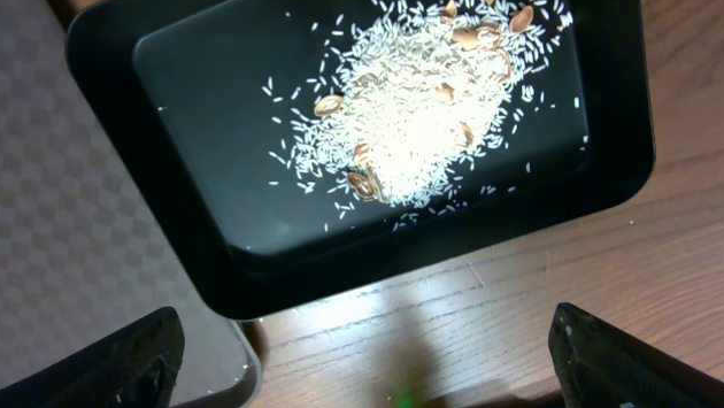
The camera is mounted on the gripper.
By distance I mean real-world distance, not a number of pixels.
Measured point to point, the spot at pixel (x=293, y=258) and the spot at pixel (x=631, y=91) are 0.226 m apart.
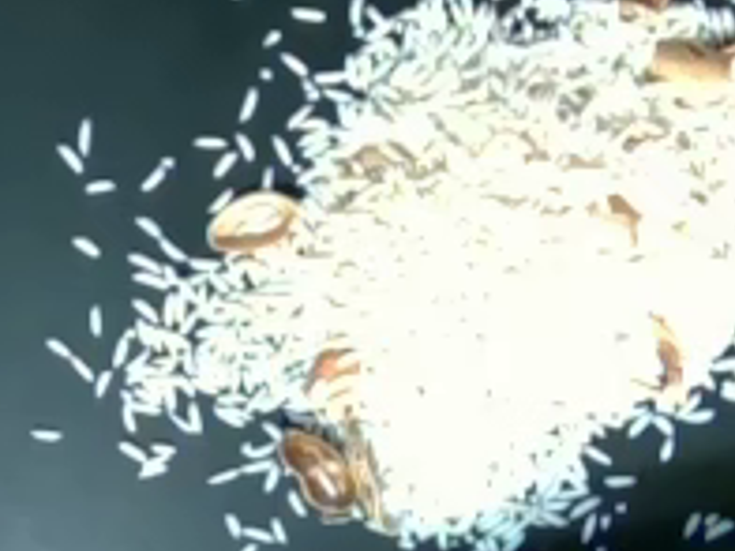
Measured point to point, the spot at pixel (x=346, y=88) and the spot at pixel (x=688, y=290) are 0.080 m apart.
